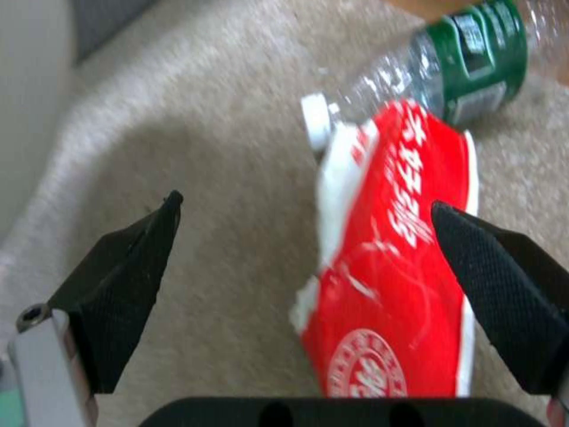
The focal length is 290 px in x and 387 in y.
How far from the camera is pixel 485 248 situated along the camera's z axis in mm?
89

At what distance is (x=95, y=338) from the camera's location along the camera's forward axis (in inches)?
2.74

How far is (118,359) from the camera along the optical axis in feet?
0.261

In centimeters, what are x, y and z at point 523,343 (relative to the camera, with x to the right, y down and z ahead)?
(6.4, 2.6, 7.7)

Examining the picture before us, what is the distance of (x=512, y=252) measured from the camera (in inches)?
3.22

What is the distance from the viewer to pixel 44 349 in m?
0.061

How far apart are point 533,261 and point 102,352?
0.116m

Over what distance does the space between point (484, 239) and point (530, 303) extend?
0.063ft

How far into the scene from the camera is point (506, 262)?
8.1cm

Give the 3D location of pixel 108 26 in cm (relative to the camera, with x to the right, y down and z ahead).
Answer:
(-20.1, -16.1, 33.0)

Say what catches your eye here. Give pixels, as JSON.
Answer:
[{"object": "red-and-white wrapper", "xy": [391, 267]}]

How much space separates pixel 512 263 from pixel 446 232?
3.0 cm

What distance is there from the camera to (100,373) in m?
0.072

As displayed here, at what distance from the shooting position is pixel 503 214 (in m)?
0.197
